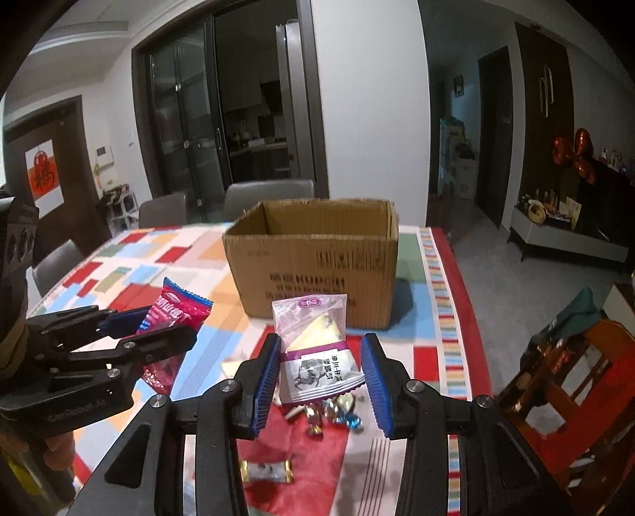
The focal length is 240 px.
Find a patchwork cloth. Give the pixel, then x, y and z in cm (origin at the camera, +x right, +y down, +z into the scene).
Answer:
[131,270], at (-58.2, -0.9, 58.5)

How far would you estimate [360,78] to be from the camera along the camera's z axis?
969mm

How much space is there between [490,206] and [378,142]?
84.74 inches

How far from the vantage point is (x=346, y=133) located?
3.872 ft

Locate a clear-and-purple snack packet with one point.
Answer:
[314,365]

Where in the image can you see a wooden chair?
(576, 377)

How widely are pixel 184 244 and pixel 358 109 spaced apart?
107.9 cm

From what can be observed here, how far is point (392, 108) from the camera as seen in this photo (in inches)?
40.78

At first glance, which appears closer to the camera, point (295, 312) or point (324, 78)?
point (295, 312)

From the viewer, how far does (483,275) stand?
1553 mm

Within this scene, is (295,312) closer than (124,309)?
Yes

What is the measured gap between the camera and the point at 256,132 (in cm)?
338.1

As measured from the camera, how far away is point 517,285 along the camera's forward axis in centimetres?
139.8

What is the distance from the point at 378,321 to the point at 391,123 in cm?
118.2

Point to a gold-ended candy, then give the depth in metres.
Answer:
(268, 470), 0.186 metres

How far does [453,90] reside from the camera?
2769 millimetres

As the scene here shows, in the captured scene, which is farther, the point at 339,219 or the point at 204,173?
the point at 204,173

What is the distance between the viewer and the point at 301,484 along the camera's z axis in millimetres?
181

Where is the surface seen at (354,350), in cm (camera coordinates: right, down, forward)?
(4.5, 10.6, 32.5)

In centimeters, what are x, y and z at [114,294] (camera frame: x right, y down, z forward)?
(-56.1, 5.7, 48.6)

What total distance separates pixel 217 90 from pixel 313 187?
127.4 cm
